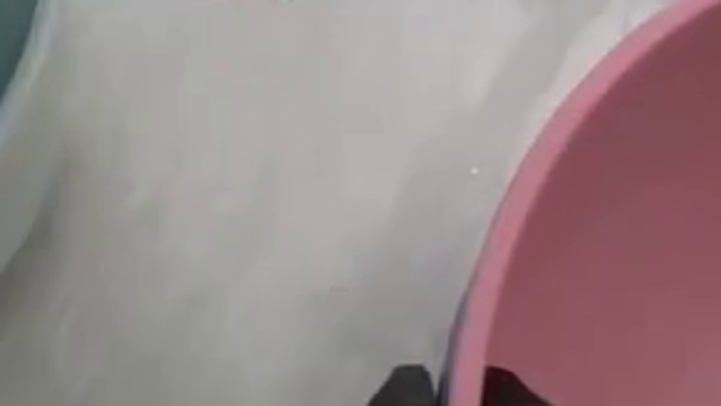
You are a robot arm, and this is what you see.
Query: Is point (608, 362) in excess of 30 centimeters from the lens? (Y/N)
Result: N
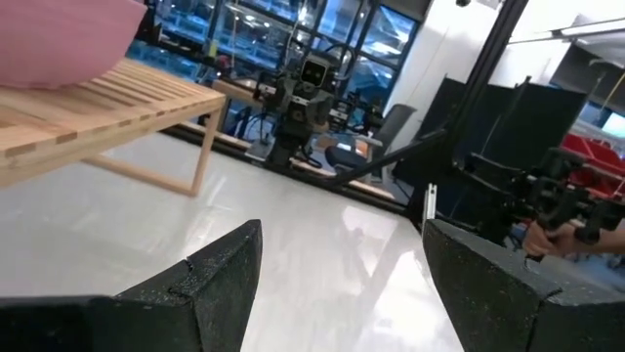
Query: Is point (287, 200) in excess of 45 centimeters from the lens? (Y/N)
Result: Y
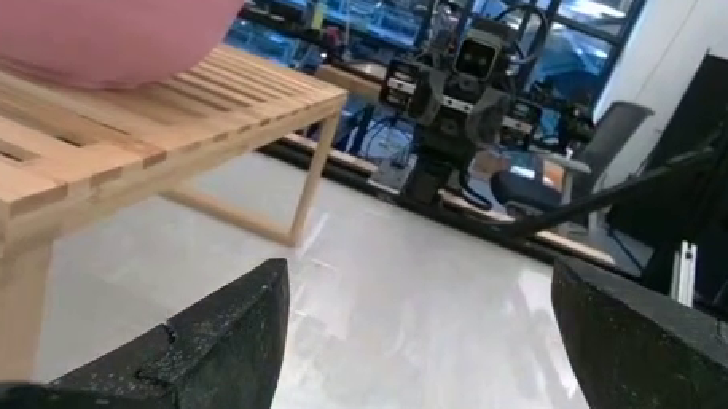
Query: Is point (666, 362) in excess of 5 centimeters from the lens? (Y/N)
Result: Y
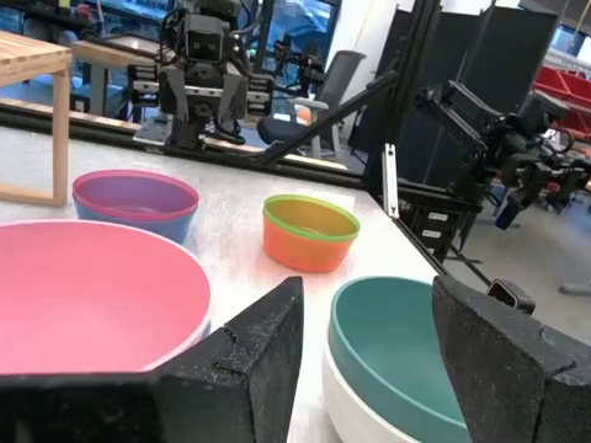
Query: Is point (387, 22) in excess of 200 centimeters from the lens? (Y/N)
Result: Y
